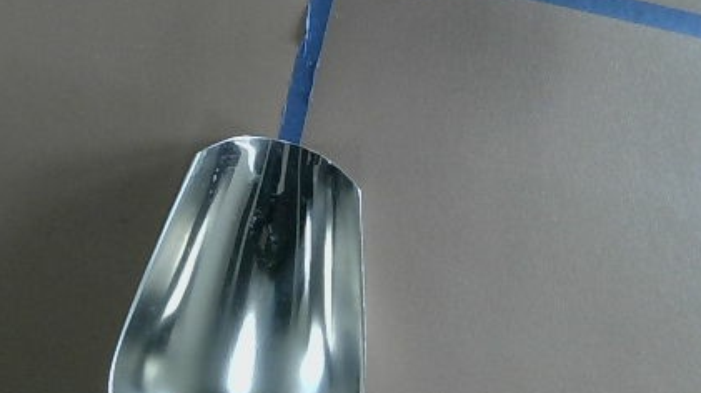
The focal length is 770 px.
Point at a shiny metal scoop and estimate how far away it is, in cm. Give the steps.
Position in the image: (237, 375)
Endpoints: (133, 303), (362, 380)
Size in the image = √((362 − 133)² + (380 − 303)²) = 242 px
Actual size ≈ 9.7 cm
Depth = focal length × actual size / size in the image = 770 × 9.7 / 242 = 30.9 cm
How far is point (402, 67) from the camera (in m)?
0.34
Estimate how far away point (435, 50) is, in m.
0.34
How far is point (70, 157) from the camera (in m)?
0.34
